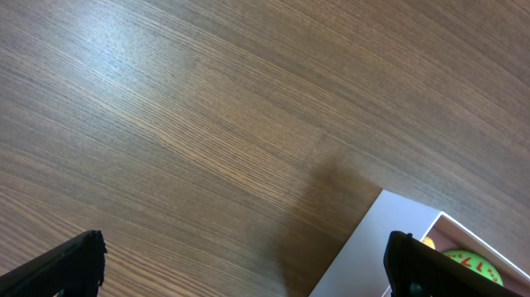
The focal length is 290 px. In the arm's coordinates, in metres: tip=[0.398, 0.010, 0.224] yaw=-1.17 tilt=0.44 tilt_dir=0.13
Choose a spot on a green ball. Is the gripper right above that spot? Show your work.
Green ball: pixel (475, 262)
Going straight down, the gripper lands at: (219, 164)
Offset right in the image ≈ 0.288 m
Offset up in the image ≈ -0.107 m
Image right, in the arm's axes = (cos(yaw), sin(yaw)) = (cos(-1.17), sin(-1.17)) = (0.390, -0.921)
Image up, in the arm's axes = (-sin(yaw), cos(yaw)) = (0.921, 0.390)
Move = offset right × image right + offset up × image up = 0.288 × (0.390, -0.921) + (-0.107) × (0.921, 0.390) = (0.014, -0.307) m
Target = tip + move = (0.398, 0.010) + (0.014, -0.307) = (0.412, -0.297) m
Distance to move = √(0.014² + (-0.307)²) = 0.307 m
Lined up (within 0.02 m)? 0.307 ≥ 0.02, so no
